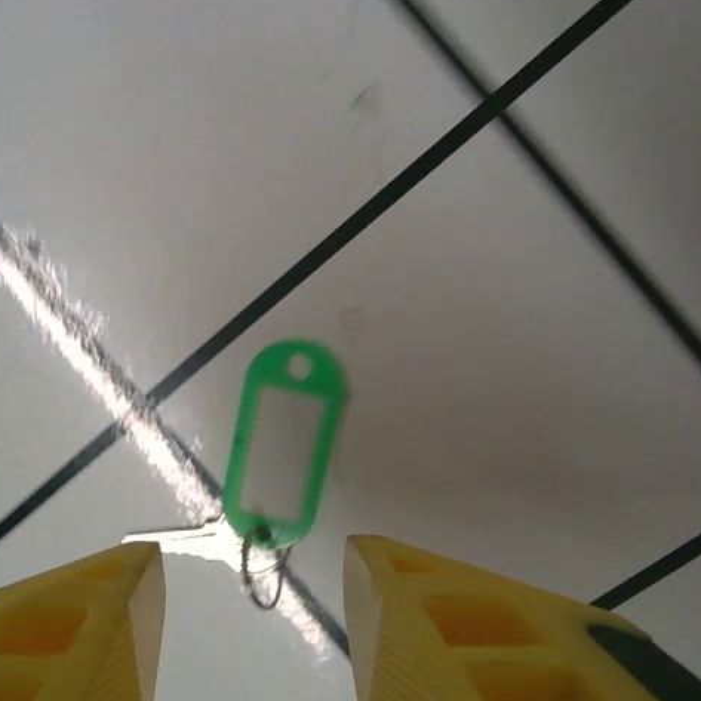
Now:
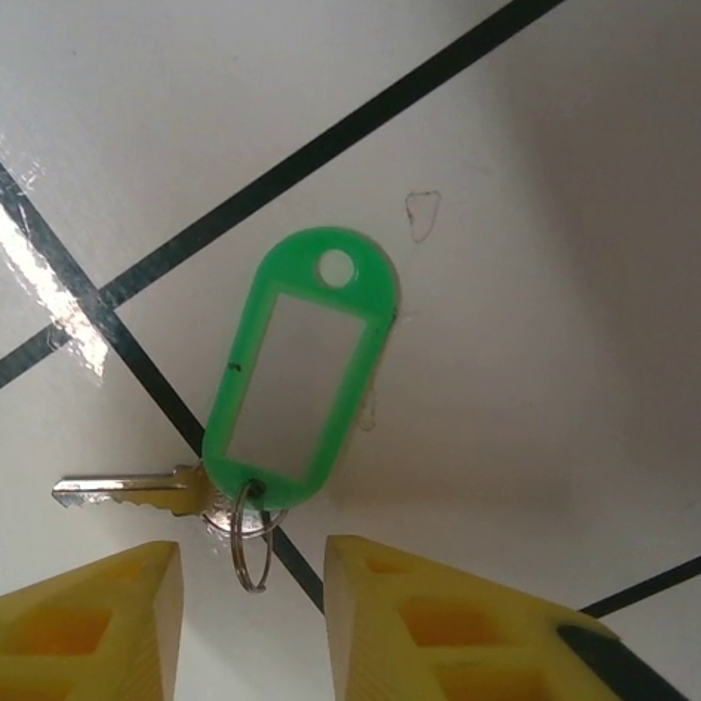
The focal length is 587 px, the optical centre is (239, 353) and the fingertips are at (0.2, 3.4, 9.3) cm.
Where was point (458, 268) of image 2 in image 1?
[383, 358]
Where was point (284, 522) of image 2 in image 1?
[289, 557]
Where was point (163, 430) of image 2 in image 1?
[196, 492]
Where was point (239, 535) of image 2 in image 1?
[251, 565]
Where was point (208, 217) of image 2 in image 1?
[211, 341]
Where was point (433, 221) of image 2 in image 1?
[360, 328]
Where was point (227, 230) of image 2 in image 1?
[224, 347]
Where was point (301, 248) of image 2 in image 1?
[275, 354]
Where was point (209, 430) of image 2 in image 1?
[226, 489]
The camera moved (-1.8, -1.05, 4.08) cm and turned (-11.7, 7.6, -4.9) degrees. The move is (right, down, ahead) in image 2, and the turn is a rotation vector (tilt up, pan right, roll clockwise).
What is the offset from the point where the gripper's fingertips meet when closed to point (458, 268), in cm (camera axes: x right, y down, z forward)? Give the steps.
Match in image 1: (383, 358)
Lens distortion: small
With the camera's turn undone = (383, 358) rotated by (11.7, -7.6, 4.9) degrees = (308, 247)
Parallax in x = 308 − 458 = -150 px
Pixels from centre = 308 − 239 = 69 px
Depth = (focal length × move right − pixels from centre × move ahead) ÷ parallax = (587 × (-1.8) − 69 × 4.08) ÷ (-150) = (-1056.6 − 281.52) ÷ (-150) = -1338.12 ÷ (-150) = 8.9 cm
Right of the camera = (x − centre x) × depth ÷ focal length = (458 − 239) × 8.9 ÷ 587 = 3.3 cm
Down from the camera = (y − centre y) × depth ÷ focal length = (268 − 353) × 8.9 ÷ 587 = -1.3 cm
From the fingertips = (right, down, depth) − fingertips = (3.3, -1.3, 8.9) − (0.2, 3.4, 9.3) = (3.1, -4.7, -0.4) cm
Would the fingertips close on that exact spot? no
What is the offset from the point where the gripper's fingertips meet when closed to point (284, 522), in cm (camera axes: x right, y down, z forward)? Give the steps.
Match in image 1: (289, 557)
Lens distortion: small
With the camera's turn undone = (289, 557) rotated by (11.7, -7.6, 4.9) degrees = (199, 430)
Parallax in y = 430 − 522 = -92 px
Pixels from centre = 430 − 353 = 77 px
Depth = (focal length × move down − pixels from centre × move ahead) ÷ parallax = (587 × (-1.05) − 77 × 4.08) ÷ (-92) = (-616.35 − 314.16) ÷ (-92) = -930.51 ÷ (-92) = 10.1 cm
Right of the camera = (x − centre x) × depth ÷ focal length = (284 − 239) × 10.1 ÷ 587 = 0.8 cm
Down from the camera = (y − centre y) × depth ÷ focal length = (522 − 353) × 10.1 ÷ 587 = 2.9 cm
From the fingertips = (right, down, depth) − fingertips = (0.8, 2.9, 10.1) − (0.2, 3.4, 9.3) = (0.6, -0.5, 0.8) cm
Would the fingertips close on that exact spot? maybe
